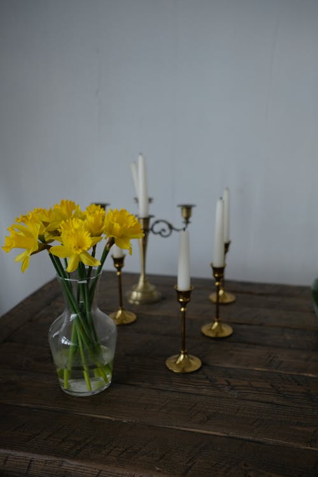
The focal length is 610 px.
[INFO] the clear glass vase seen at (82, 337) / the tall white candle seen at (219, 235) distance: 12.7 inches
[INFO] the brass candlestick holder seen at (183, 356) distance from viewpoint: 42.5 inches
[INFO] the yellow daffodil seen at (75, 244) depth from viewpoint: 35.1 inches
